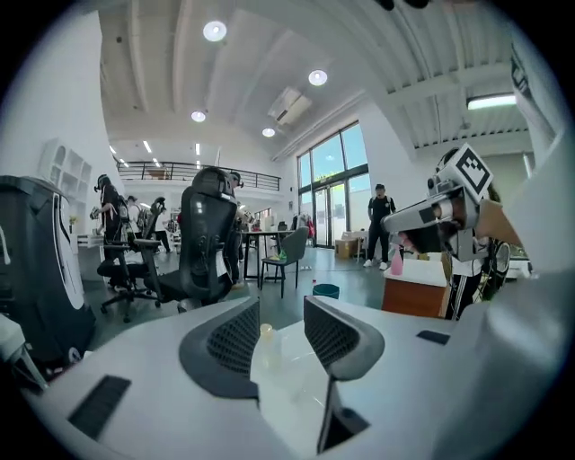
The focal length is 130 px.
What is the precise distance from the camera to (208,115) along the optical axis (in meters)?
3.90

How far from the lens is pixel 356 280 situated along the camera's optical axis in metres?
1.84

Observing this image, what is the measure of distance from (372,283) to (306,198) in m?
4.22

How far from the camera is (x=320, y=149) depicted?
4.70m

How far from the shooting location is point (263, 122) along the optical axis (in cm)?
465.3

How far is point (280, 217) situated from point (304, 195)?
153.7 cm

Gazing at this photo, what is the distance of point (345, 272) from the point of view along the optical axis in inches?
88.02

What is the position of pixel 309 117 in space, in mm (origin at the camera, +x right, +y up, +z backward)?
(889, 4157, -4071)

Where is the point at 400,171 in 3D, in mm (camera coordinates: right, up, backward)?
(2720, 1405, -2481)

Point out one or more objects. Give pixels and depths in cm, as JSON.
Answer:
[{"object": "bottle", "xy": [265, 334], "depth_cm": 23.7}]

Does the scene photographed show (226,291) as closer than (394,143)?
Yes

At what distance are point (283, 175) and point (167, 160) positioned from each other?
4.88 meters

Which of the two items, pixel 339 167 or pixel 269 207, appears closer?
pixel 339 167

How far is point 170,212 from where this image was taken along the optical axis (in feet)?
12.24

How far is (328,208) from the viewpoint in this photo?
4.61 m

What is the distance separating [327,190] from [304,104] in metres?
3.05

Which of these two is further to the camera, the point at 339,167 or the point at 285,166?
the point at 285,166

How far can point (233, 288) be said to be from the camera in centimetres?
158.2
